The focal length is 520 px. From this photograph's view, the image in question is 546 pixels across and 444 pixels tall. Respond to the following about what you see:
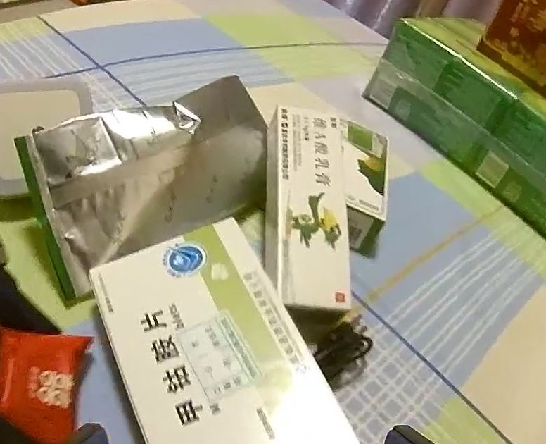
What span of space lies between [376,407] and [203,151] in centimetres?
15.4

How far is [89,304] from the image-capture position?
0.756ft

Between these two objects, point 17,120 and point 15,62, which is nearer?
point 17,120

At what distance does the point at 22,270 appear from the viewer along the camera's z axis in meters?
0.231

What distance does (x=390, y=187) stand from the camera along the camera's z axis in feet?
1.308

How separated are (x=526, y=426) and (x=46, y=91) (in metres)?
0.326

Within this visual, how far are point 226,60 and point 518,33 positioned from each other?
10.89 inches

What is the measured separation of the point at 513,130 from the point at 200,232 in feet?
1.054

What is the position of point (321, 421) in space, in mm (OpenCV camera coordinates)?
(17, 68, 172)

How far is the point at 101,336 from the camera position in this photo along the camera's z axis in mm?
219

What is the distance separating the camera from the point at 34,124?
0.836 ft

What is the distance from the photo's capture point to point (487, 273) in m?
0.359

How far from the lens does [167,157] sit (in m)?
0.253

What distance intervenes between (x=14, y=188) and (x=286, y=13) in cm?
48.4

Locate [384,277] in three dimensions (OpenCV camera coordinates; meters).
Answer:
(0.068, 0.033, 0.316)

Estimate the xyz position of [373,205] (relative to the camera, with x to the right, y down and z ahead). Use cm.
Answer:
(6.1, -1.1, 31.7)

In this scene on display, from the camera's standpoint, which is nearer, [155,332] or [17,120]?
[155,332]

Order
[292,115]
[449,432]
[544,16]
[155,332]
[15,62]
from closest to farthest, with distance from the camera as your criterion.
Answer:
[155,332], [449,432], [292,115], [15,62], [544,16]

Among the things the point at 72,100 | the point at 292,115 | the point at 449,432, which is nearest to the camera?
the point at 449,432

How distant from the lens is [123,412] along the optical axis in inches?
7.69

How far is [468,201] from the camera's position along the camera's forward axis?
1.403 feet

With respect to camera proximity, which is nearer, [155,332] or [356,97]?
[155,332]

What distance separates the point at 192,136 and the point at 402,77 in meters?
0.285
